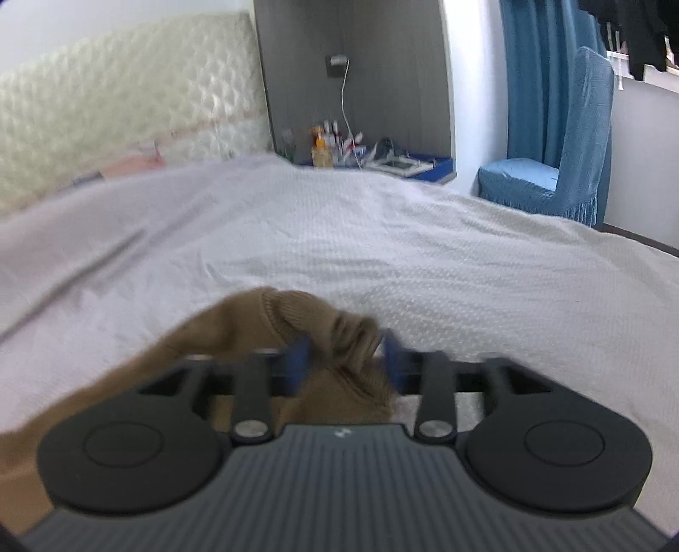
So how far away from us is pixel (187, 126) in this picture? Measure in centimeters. 73.0 centimeters or so.
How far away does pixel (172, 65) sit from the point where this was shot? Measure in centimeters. Somewhere near 62.8 centimeters.
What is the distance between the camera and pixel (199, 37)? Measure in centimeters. Its depth is about 64.8 centimeters.
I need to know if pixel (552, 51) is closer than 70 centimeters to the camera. no
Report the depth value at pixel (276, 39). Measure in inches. It's about 32.3 inches away.
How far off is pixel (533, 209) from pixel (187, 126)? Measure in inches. They're about 53.0 inches apart.
